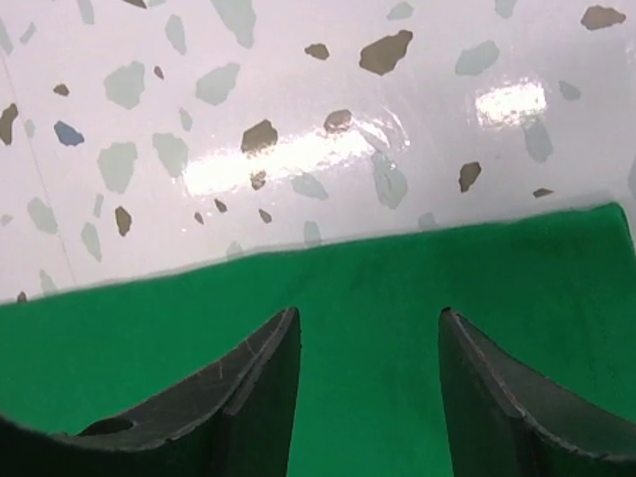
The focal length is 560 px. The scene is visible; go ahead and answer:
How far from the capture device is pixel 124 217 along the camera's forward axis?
24.1cm

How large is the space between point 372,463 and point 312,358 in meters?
0.048

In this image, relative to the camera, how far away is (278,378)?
114mm

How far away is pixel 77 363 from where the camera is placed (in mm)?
272

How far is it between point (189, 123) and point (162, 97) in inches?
0.59

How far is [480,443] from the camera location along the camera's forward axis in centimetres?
9.1

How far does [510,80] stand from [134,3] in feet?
0.462

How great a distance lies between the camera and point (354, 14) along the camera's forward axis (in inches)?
7.13

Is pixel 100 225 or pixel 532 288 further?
pixel 100 225

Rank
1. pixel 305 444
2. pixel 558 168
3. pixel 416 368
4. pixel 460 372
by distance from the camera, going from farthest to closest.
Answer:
1. pixel 305 444
2. pixel 416 368
3. pixel 558 168
4. pixel 460 372

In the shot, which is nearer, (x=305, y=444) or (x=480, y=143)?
(x=480, y=143)

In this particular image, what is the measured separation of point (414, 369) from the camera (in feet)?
0.651

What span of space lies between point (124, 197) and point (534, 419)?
20.2 centimetres

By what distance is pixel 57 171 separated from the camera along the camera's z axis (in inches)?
9.91

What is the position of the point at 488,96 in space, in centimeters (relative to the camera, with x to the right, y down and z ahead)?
(5.2, -4.4, 16.9)

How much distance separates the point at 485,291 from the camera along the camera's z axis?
18.1 centimetres

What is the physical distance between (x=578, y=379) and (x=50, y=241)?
228 millimetres

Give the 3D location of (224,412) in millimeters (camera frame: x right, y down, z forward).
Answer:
(-13, 25, 81)

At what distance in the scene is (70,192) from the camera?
9.89 inches

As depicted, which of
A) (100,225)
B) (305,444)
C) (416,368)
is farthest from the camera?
(100,225)

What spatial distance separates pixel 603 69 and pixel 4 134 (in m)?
0.243

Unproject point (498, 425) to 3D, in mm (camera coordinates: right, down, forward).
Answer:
(26, 27, 77)

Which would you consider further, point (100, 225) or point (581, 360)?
point (100, 225)
